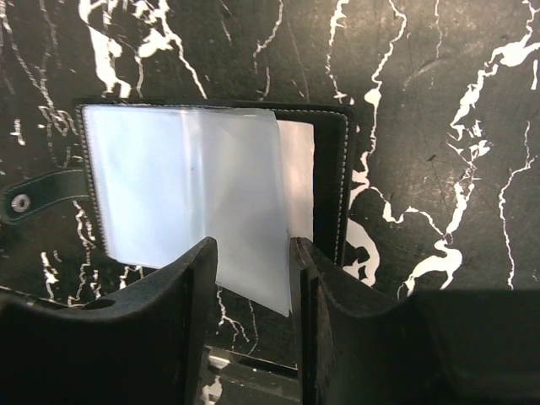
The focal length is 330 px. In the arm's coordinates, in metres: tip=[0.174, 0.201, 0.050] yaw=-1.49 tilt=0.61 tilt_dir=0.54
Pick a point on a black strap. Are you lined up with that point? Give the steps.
Black strap: at (29, 197)
Spot straight below the gripper: (267, 223)
Gap right in the picture ≈ -0.127 m
Gap up in the picture ≈ 0.008 m
Picture right, in the arm's axes = (cos(yaw), sin(yaw)) = (cos(-1.49), sin(-1.49)) = (0.081, -0.997)
Picture up, in the arm's axes = (-sin(yaw), cos(yaw)) = (0.997, 0.081)
Move = gap right × picture right + gap up × picture up = -0.127 × (0.081, -0.997) + 0.008 × (0.997, 0.081) = (-0.002, 0.127) m
Goal = tip + move = (0.174, 0.201) + (-0.002, 0.127) = (0.172, 0.328) m
Distance to move = √((-0.002)² + 0.127²) = 0.127 m
Lined up (within 0.02 m)? 0.127 ≥ 0.02, so no
